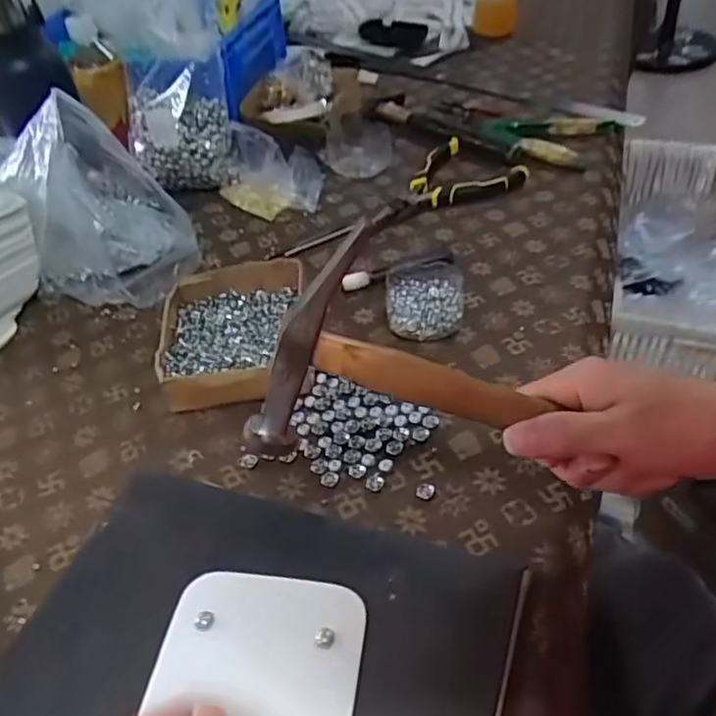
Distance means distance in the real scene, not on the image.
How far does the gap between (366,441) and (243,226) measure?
1.082 feet

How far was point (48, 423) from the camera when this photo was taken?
534 mm

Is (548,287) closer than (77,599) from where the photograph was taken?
No

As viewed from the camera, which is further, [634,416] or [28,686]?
[28,686]

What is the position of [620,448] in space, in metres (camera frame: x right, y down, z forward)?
(0.138, 0.048, 0.335)

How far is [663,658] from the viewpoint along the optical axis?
0.476m

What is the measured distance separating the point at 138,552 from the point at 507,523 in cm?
25.2

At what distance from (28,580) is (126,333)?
238mm

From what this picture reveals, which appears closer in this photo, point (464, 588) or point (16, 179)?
point (464, 588)

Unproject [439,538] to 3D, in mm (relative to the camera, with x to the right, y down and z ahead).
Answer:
(55, 122, 426)

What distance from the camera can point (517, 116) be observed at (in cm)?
80.8

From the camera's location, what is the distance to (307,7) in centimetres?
104.8

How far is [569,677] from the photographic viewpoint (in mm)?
376

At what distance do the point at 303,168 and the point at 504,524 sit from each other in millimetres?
494

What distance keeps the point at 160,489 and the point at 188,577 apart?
78 mm

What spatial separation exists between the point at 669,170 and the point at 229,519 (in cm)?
143.2

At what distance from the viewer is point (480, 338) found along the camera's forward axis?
1.811 feet

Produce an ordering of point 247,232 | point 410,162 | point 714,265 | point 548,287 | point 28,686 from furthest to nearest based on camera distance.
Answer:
point 714,265 > point 410,162 > point 247,232 > point 548,287 > point 28,686

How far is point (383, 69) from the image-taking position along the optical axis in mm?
954

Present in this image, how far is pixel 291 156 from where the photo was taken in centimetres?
75.0

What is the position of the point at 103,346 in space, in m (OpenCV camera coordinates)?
(-0.237, -0.011, 0.592)

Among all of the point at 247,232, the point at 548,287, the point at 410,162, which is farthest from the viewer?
the point at 410,162

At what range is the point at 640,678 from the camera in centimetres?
47.1
